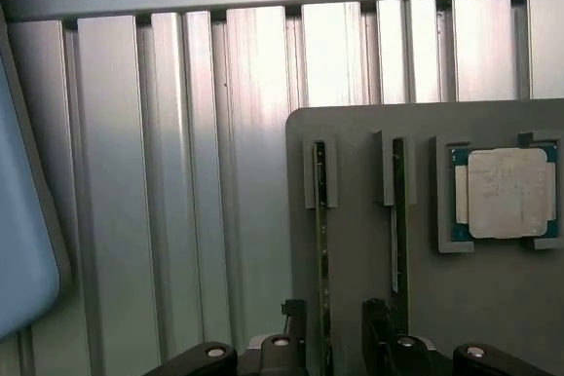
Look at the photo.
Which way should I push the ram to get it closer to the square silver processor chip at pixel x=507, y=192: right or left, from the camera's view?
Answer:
right
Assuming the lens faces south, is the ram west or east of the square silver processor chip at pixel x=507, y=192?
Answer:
east
